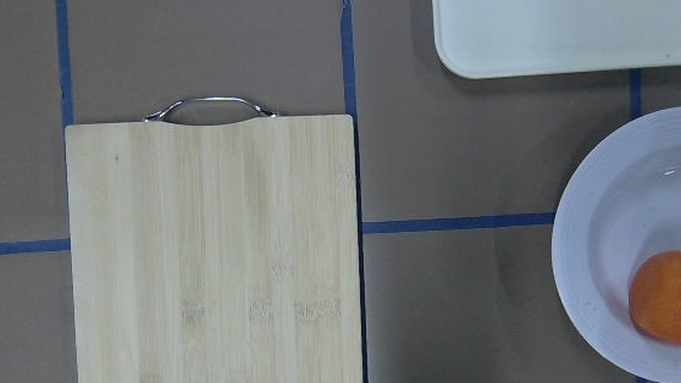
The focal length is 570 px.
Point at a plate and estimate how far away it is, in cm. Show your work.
Location: (665, 183)
Edges: (652, 114), (652, 379)
Size in pixels = 379 − 114 = 265 px
Physical size ≈ 21.2 cm
Distance = focal length × physical size ÷ size in pixels = 570 × 21.2 ÷ 265 = 45.6 cm
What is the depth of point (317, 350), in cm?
48.1
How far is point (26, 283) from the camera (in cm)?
48.7
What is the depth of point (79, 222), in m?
0.479
